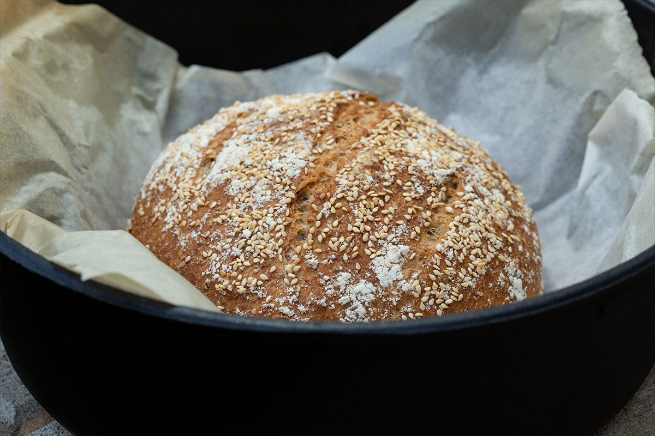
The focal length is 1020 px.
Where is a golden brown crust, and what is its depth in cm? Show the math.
Pixel: (359, 203)
Opposite edges: (143, 189), (536, 235)
Size in the image = √((536 - 143)² + (235 - 189)²) = 396 px
Real size ≈ 18.5 cm
Depth = focal length · real size / size in the image = 1020 · 18.5 / 396 = 47.7 cm
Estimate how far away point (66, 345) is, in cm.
40.9
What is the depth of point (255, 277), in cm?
45.6
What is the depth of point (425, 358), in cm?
37.5
